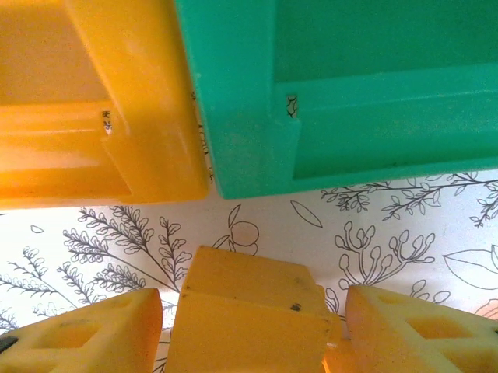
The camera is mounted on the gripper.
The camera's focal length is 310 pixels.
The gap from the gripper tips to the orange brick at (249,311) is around 0.8 in.
